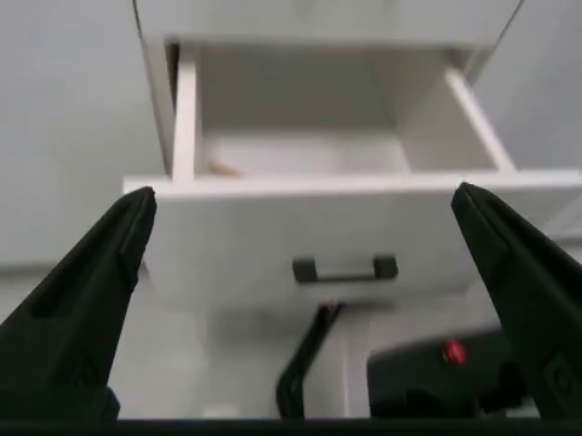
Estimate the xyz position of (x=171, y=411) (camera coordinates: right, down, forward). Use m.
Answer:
(-0.210, 0.338, 0.681)

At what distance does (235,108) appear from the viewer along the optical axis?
0.57 metres

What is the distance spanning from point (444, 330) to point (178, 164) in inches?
17.84

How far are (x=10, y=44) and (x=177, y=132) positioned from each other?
170 millimetres

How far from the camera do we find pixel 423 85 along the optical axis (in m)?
0.51

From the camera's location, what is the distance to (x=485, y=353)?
576mm

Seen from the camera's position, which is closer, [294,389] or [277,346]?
[294,389]

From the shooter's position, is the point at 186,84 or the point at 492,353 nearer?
the point at 186,84

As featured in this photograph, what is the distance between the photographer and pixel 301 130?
1.873ft

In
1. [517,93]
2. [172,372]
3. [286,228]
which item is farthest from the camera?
[172,372]

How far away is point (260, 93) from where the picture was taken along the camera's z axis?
0.59 m

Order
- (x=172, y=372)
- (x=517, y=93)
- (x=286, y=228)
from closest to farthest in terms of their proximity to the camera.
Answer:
(x=286, y=228), (x=517, y=93), (x=172, y=372)

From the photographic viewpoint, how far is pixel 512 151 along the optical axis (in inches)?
24.02

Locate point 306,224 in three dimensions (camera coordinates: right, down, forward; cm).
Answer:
(1.2, 0.6, 32.6)

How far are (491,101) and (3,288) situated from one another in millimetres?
849

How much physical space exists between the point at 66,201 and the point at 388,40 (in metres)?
0.45

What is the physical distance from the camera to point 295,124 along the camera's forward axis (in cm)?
57.3

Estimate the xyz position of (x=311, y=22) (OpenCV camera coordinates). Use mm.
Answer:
(19, -189, 386)

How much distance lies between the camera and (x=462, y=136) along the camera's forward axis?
45.0cm

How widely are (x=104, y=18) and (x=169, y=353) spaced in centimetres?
56.1

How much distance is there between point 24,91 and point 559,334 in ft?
1.54

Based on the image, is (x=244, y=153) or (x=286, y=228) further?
(x=244, y=153)

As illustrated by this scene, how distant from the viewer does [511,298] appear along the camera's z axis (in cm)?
10.3
